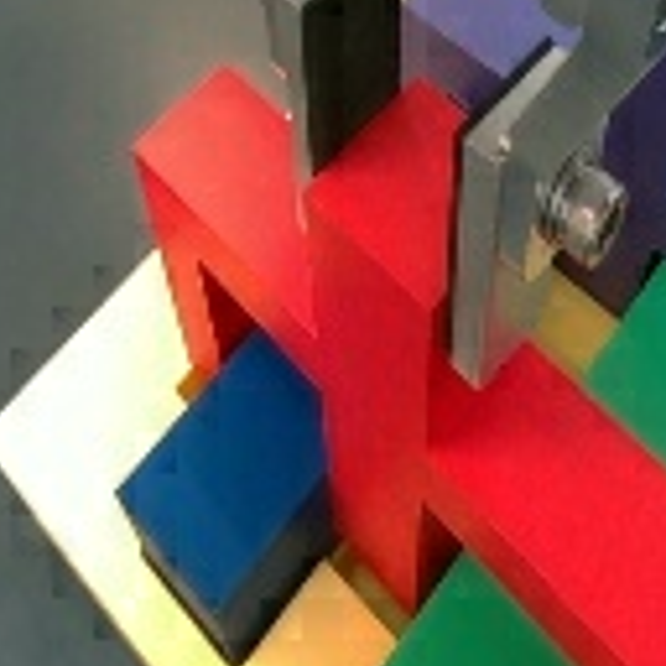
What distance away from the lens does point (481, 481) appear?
0.158 metres

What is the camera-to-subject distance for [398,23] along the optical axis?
152 mm

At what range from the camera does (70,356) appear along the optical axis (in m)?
0.256

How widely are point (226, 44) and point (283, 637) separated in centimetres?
24.5

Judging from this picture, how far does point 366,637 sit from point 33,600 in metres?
0.132

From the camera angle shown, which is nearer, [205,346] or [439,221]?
[439,221]

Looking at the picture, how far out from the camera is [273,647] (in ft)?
0.686

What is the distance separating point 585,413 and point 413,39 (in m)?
0.132

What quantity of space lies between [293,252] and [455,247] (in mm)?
63

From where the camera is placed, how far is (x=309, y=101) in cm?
14.5

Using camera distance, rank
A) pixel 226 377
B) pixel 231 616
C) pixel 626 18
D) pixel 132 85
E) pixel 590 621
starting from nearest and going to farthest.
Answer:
pixel 626 18
pixel 590 621
pixel 231 616
pixel 226 377
pixel 132 85

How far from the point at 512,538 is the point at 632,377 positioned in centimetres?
7.1

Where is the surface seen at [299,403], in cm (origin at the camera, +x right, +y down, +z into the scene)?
(-0.8, 1.4, 20.8)

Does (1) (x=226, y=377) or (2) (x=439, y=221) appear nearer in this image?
(2) (x=439, y=221)

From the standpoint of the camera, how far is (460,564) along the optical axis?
0.590ft

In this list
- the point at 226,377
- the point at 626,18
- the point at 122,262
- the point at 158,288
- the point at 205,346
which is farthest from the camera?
the point at 122,262

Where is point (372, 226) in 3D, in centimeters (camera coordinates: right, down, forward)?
(0.7, -1.4, 14.7)

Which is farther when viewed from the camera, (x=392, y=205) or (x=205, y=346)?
(x=205, y=346)

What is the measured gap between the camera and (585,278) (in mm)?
250

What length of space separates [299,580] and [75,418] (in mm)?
81

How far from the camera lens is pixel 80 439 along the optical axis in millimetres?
242

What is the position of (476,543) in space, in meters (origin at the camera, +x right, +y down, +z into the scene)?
(0.030, 0.033, 0.165)

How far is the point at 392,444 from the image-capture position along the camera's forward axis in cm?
17.2
